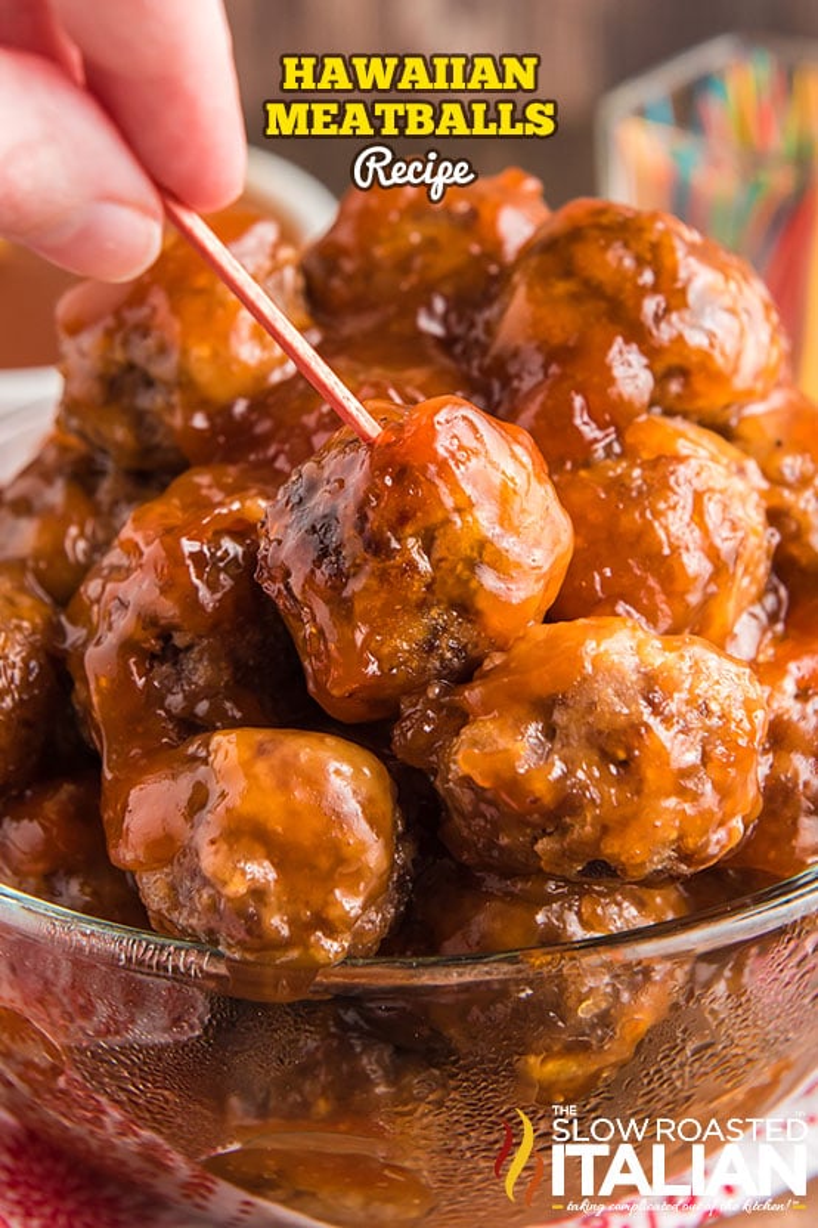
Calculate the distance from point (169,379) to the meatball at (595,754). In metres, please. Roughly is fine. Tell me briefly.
About 0.08 m, straight-line.
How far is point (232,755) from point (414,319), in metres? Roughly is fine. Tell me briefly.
Estimated: 0.08 m.
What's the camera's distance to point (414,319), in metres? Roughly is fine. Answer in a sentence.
That's 0.32 m.
